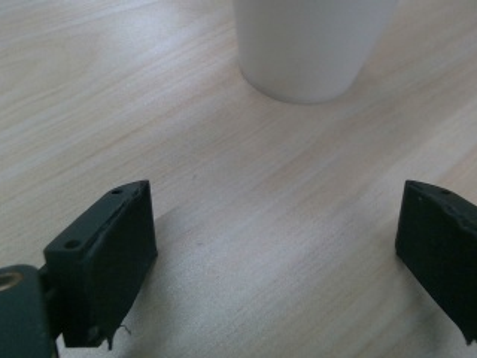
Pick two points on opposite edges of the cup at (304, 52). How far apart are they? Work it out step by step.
Physical size ≈ 5.2 cm
Opposite edges: (239, 52), (370, 52)
Apparent size = 370 - 239 = 131 px
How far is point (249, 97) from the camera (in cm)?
14.0
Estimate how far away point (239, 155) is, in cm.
12.5
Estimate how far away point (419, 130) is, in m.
0.13
